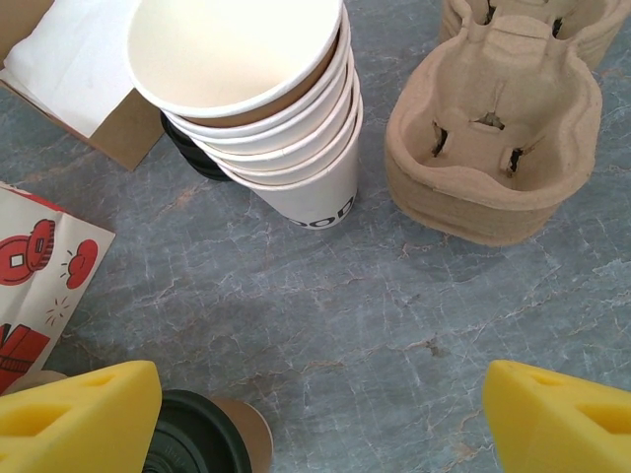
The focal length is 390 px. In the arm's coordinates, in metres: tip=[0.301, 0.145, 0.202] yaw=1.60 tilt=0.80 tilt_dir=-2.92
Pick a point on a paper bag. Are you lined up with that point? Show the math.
Paper bag: at (51, 251)
Spot straight below the gripper: (373, 367)
Gap right in the image ≈ -0.220 m
Gap up in the image ≈ 0.078 m
Image right, in the arm's axes = (cos(yaw), sin(yaw)) = (cos(1.60), sin(1.60)) = (-0.029, 1.000)
Image up, in the arm's axes = (-sin(yaw), cos(yaw)) = (-1.000, -0.029)
Move = gap right · image right + gap up · image up = -0.220 · (-0.029, 1.000) + 0.078 · (-1.000, -0.029) = (-0.072, -0.222) m
Goal = tip + move = (0.301, 0.145) + (-0.072, -0.222) = (0.229, -0.077) m
Distance to move = √((-0.072)² + (-0.222)²) = 0.233 m
Lined up (within 0.02 m)? 0.233 ≥ 0.02, so no
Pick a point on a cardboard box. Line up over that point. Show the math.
Cardboard box: at (130, 132)
Spot straight below the gripper: (373, 367)
Gap right in the image ≈ -0.194 m
Gap up in the image ≈ 0.190 m
Image right, in the arm's axes = (cos(yaw), sin(yaw)) = (cos(1.60), sin(1.60)) = (-0.029, 1.000)
Image up, in the arm's axes = (-sin(yaw), cos(yaw)) = (-1.000, -0.029)
Move = gap right · image right + gap up · image up = -0.194 · (-0.029, 1.000) + 0.190 · (-1.000, -0.029) = (-0.184, -0.200) m
Goal = tip + move = (0.301, 0.145) + (-0.184, -0.200) = (0.117, -0.055) m
Distance to move = √((-0.184)² + (-0.200)²) = 0.272 m
Already lined up (within 0.02 m)? 0.272 ≥ 0.02, so no
